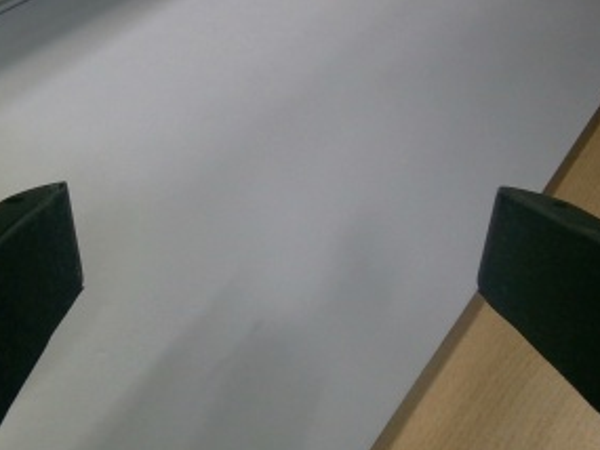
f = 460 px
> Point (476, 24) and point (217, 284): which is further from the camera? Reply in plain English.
Comparing point (217, 284) and point (476, 24), the more distant object is point (476, 24).
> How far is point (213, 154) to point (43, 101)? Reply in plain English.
The estimated distance from point (43, 101) to point (213, 154) is 8.1 cm.
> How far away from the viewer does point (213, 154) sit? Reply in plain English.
In this image, the depth of point (213, 154) is roughly 17.7 cm.
